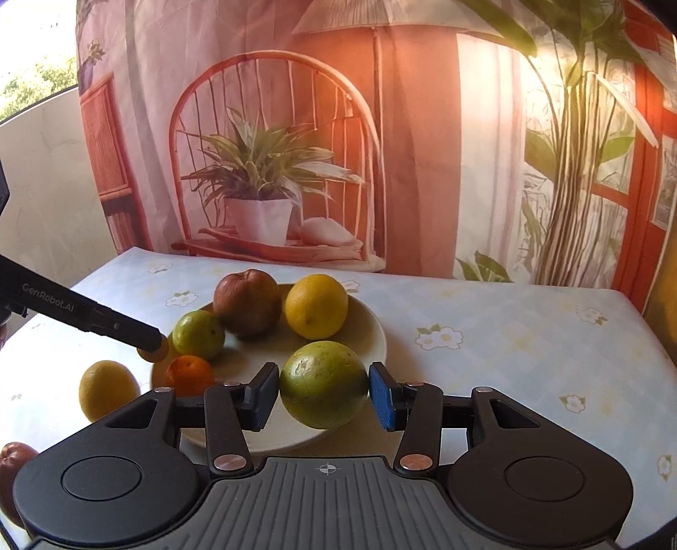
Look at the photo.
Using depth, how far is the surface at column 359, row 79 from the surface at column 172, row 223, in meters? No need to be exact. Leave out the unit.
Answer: 0.48
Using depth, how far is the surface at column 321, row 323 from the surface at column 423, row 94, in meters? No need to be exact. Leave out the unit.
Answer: 0.32
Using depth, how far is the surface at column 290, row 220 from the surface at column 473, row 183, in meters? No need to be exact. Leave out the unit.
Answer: 0.29
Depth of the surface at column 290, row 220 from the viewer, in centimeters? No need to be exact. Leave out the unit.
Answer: 51
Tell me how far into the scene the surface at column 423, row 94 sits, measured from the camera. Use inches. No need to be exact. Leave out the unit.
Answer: 13
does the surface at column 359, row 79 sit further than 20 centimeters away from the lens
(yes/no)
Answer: Yes.
